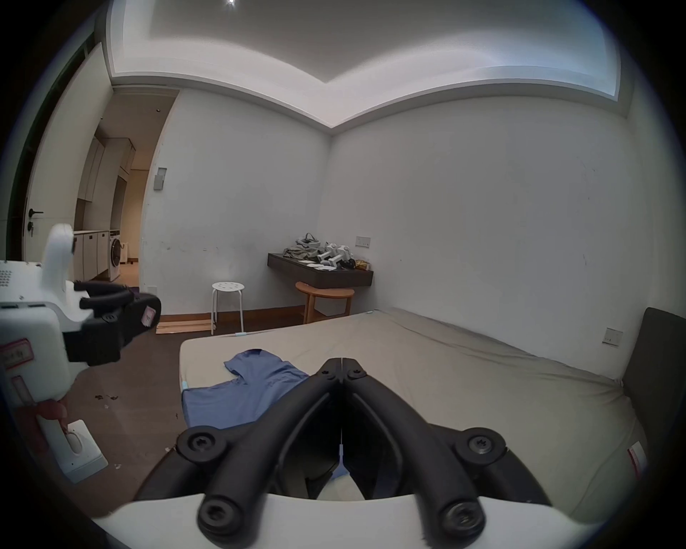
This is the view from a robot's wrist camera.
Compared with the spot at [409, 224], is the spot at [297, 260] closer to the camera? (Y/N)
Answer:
N
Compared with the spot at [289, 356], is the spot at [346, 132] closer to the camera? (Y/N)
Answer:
N
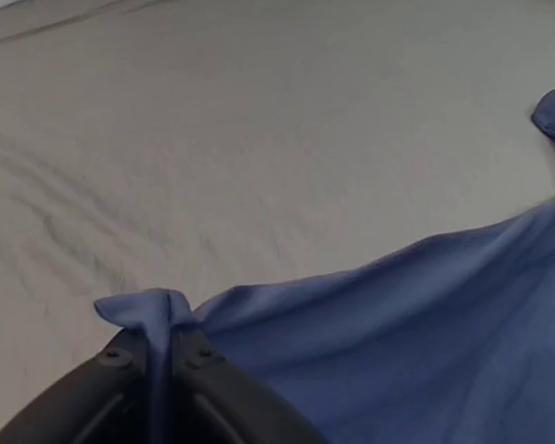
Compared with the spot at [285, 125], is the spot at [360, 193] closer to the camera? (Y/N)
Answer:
Y
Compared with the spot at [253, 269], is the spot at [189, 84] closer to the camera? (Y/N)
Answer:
N
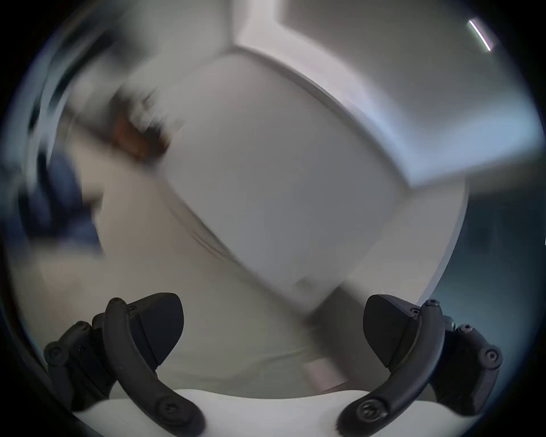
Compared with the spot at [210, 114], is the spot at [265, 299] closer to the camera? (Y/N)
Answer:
Y
